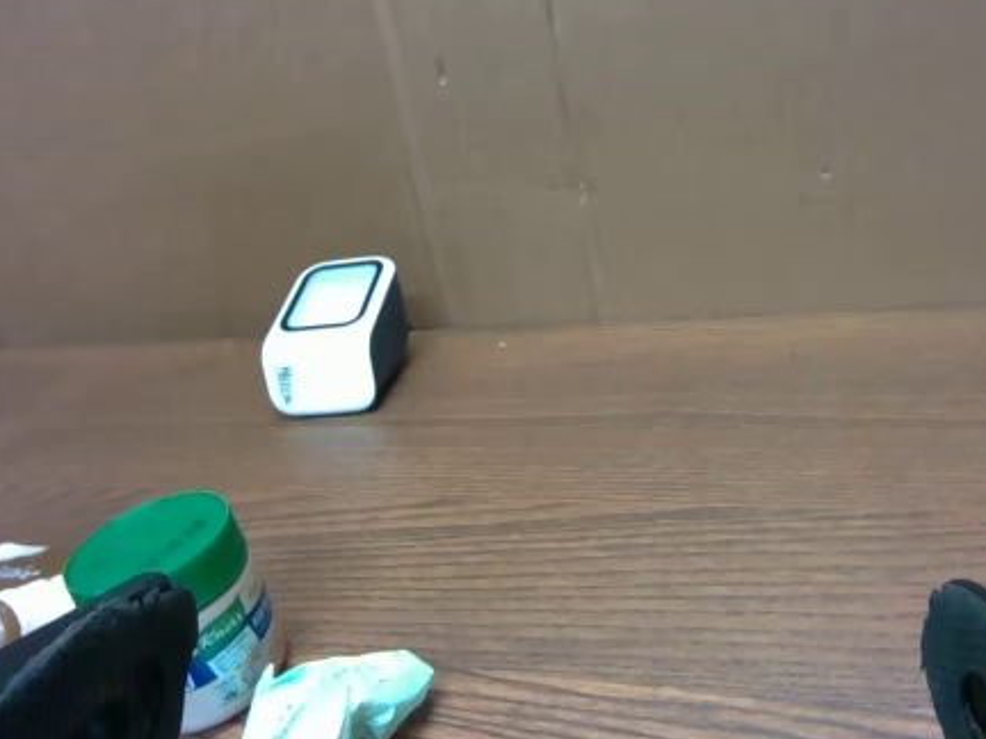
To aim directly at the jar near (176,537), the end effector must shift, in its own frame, down.
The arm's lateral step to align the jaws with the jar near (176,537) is 17 cm to the left.
